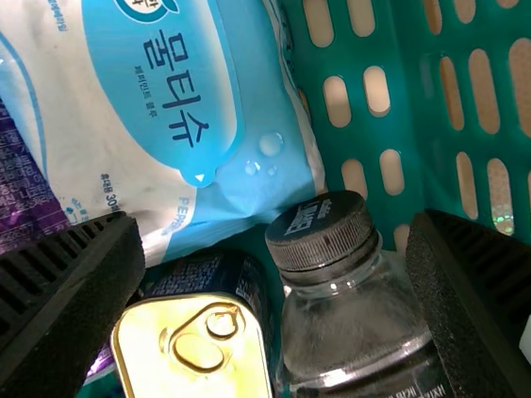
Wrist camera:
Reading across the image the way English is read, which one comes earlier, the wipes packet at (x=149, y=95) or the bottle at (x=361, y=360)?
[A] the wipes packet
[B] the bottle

[A]

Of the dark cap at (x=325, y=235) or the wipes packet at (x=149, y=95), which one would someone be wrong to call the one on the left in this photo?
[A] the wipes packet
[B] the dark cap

[B]

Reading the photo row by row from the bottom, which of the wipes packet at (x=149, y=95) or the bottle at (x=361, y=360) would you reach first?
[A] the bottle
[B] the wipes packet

[A]

